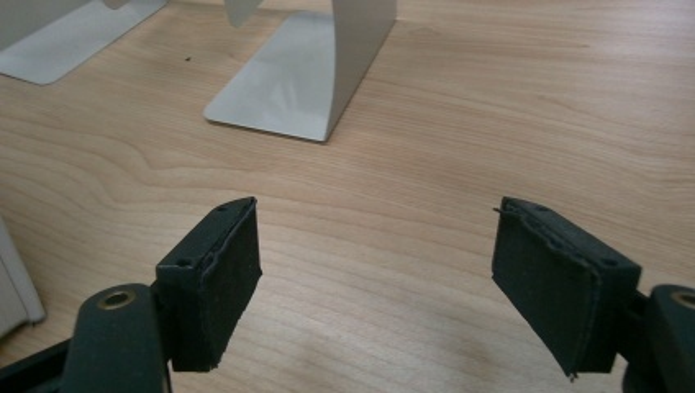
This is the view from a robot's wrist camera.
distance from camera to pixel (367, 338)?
Measured from the camera, pixel (367, 338) is 13.0 centimetres away.
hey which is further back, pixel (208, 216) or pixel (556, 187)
Of pixel (208, 216) and pixel (556, 187), the more distant from the viewpoint is pixel (556, 187).
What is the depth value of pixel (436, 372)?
The depth of pixel (436, 372) is 12.1 centimetres.
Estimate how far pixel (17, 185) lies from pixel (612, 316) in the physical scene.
Going straight from pixel (612, 316) to pixel (17, 185) covers 27.1 centimetres.
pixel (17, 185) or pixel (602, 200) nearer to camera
Comparing how far pixel (17, 185) and pixel (602, 200) are from the camera, the nearer is pixel (602, 200).
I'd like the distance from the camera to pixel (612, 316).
Pixel (612, 316) has a depth from the camera of 6.6 centimetres.
